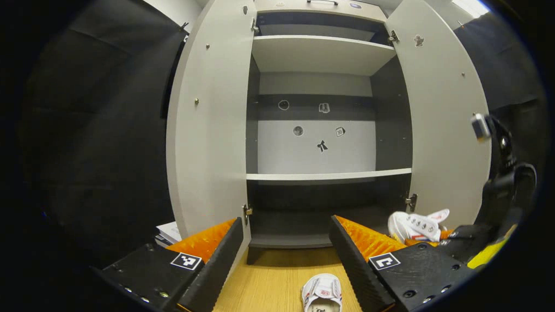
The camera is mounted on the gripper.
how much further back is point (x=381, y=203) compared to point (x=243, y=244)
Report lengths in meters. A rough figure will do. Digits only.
0.20
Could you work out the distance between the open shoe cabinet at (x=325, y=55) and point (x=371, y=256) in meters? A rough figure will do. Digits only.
0.62
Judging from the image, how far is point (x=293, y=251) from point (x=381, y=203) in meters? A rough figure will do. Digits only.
0.38
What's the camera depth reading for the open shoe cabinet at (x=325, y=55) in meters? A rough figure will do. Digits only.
0.48
